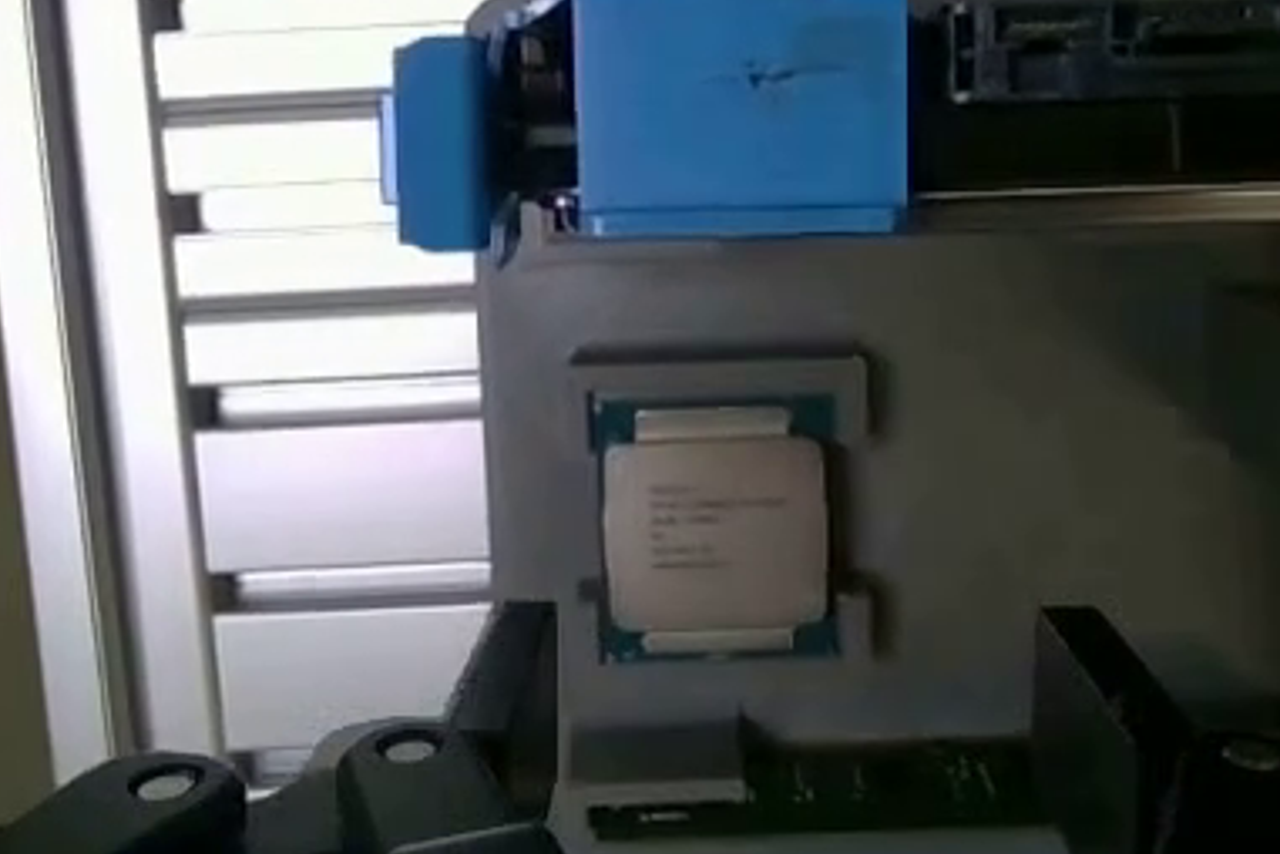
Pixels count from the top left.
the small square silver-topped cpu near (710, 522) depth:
25.1 centimeters
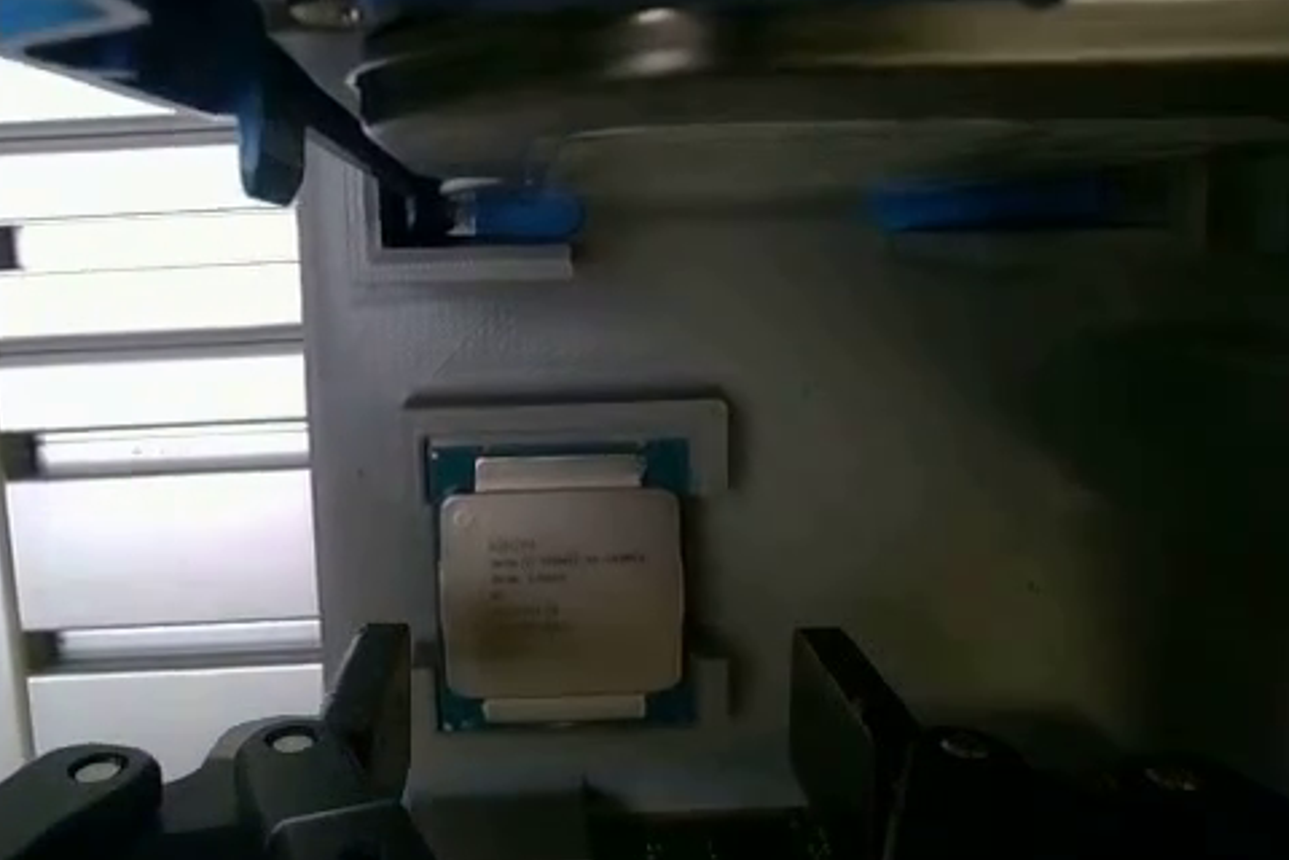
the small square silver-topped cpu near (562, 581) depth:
18.4 centimeters
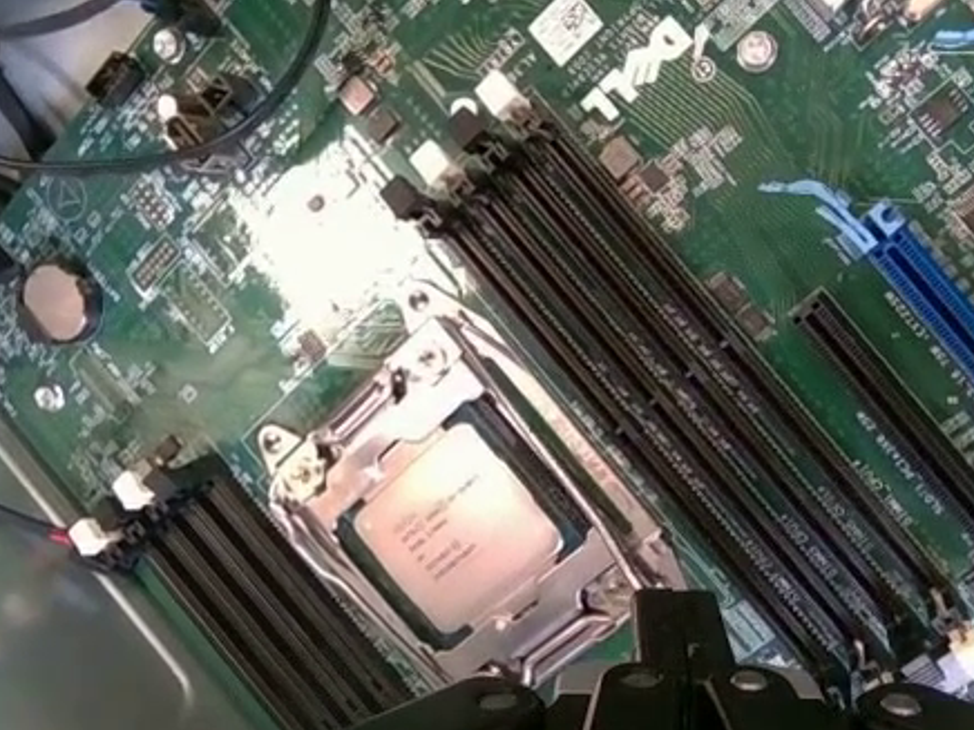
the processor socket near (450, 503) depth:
20.7 centimeters
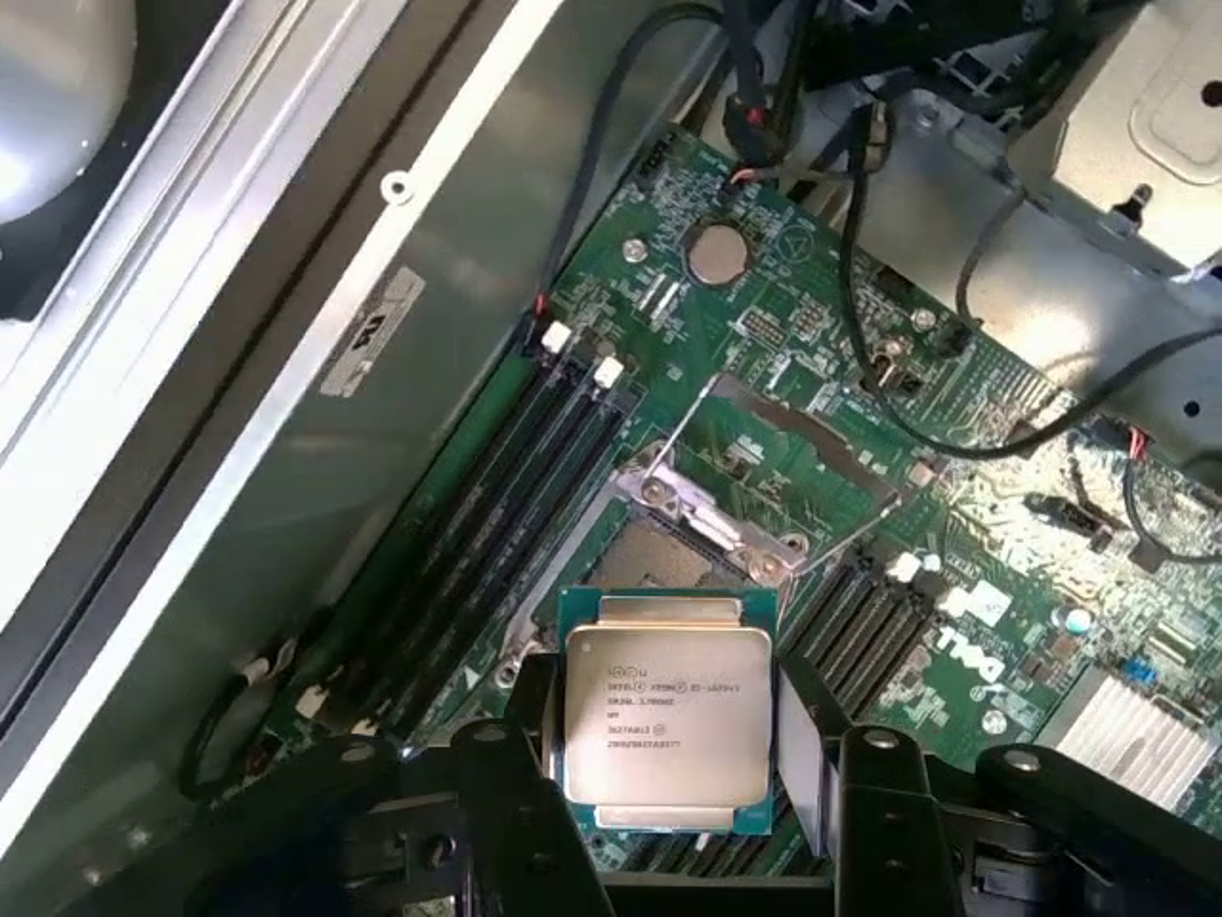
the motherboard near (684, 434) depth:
25.9 centimeters
